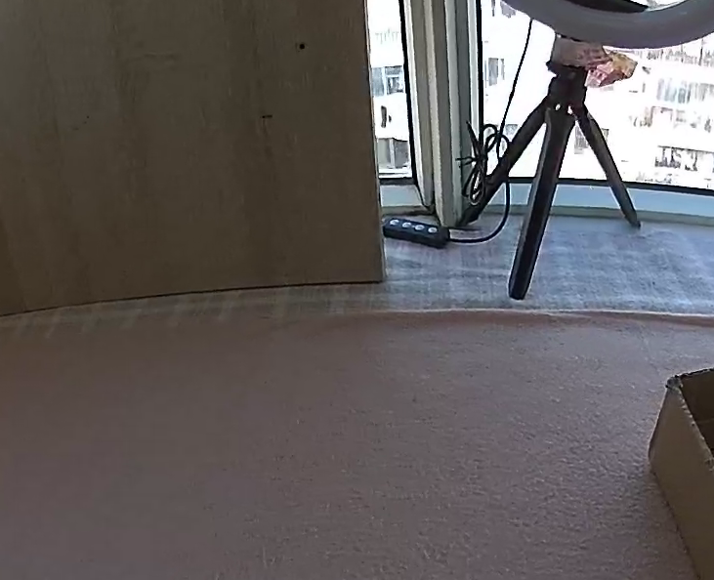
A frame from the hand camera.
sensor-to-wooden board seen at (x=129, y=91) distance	49 cm
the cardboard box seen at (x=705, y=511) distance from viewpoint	24 cm
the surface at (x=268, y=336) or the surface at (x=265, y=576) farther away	the surface at (x=268, y=336)
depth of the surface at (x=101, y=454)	39 cm
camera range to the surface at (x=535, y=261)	53 cm
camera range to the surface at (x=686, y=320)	43 cm
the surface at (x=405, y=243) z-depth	58 cm
